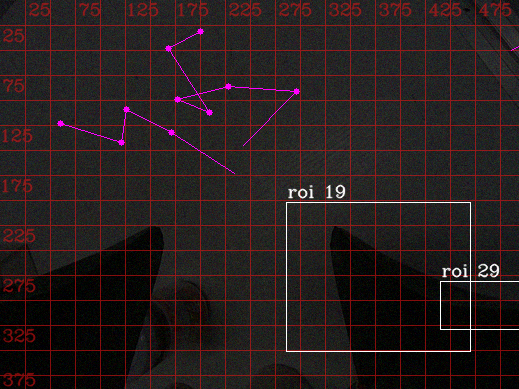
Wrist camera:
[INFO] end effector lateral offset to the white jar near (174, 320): 7 centimeters to the left
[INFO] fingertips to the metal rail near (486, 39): 26 centimeters
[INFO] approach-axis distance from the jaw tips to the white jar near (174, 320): 1 centimeter
